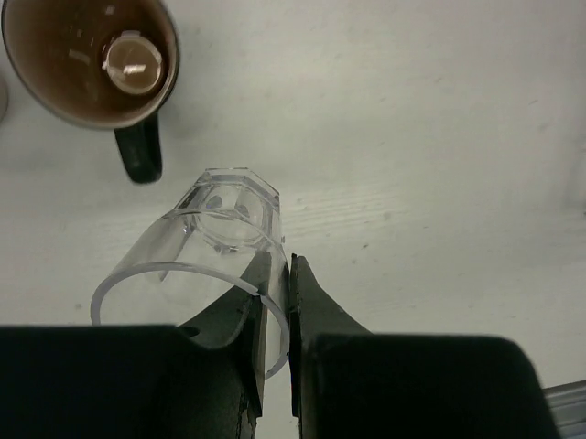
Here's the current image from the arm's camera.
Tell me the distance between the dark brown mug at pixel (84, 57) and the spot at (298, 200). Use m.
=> 0.161 meters
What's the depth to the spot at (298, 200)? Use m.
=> 0.270 meters
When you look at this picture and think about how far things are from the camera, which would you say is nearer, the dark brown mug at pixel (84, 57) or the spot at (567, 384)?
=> the dark brown mug at pixel (84, 57)
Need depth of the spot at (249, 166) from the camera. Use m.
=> 0.257 meters
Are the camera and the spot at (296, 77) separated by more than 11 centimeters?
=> yes
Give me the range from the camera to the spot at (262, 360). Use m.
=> 0.116 meters
